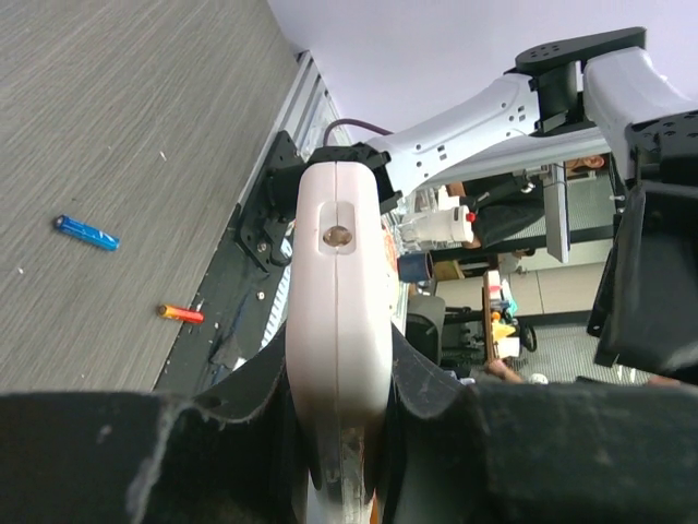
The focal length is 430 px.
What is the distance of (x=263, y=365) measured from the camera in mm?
90

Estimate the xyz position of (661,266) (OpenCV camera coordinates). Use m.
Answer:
(0.109, 0.001, 0.148)

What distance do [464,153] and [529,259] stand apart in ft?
14.087

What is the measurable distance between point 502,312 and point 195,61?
312.5 centimetres

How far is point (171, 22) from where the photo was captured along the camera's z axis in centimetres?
40.6

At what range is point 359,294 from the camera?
6.7 cm

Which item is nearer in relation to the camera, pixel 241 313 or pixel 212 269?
pixel 212 269

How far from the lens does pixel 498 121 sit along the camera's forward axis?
46.7 centimetres

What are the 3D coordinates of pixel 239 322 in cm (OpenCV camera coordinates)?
(-11.4, 6.0, 43.9)

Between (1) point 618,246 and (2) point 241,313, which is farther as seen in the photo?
(2) point 241,313

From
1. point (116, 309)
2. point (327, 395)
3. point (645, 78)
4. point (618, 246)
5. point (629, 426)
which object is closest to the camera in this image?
point (629, 426)

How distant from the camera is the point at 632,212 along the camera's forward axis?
6.32 inches

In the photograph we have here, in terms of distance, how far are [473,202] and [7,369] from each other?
136.6cm

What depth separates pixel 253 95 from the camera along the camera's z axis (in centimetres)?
52.7

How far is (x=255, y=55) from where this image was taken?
54.3cm

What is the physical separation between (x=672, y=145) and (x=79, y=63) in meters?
0.407

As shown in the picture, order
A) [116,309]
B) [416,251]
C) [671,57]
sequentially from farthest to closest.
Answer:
[416,251] > [671,57] > [116,309]

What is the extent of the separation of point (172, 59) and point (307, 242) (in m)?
0.409

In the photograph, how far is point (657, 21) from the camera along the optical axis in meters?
0.600

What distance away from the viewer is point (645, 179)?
0.915 ft

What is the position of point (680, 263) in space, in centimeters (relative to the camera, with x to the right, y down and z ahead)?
(11.5, 0.0, 14.8)

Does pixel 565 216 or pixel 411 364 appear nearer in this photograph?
pixel 411 364

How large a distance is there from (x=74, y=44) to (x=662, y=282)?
0.385 metres
